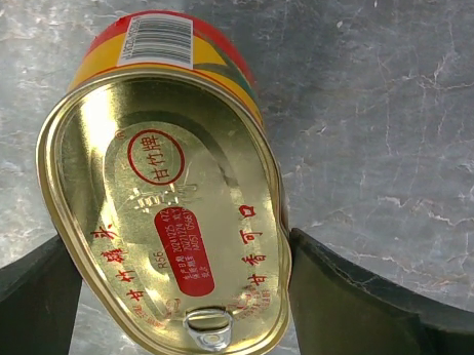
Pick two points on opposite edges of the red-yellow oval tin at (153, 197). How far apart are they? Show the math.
Physical size: about 6.7 cm
Edges: (55, 226), (275, 162)
Size in pixels = sqrt((275 - 55)^2 + (226 - 162)^2) = 229 px
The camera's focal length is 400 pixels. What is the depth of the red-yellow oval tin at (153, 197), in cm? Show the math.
Distance from the camera = focal length * physical size / size in pixels = 400 * 6.7 / 229 = 11.7 cm
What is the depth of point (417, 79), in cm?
18.5
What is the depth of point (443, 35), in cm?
17.4
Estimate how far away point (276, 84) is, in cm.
19.1
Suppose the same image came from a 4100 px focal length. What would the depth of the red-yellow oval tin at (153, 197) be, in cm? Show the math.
Distance from the camera = focal length * physical size / size in pixels = 4100 * 6.7 / 229 = 120.0 cm
